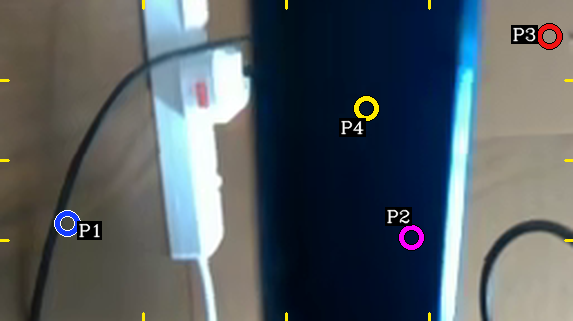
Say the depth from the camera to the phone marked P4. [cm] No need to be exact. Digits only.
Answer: 5
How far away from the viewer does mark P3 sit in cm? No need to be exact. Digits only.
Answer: 81
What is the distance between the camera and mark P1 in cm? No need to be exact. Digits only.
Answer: 39
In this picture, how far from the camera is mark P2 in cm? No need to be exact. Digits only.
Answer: 5
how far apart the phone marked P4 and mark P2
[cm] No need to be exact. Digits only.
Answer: 1
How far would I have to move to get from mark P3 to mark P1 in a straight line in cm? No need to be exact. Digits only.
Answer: 62
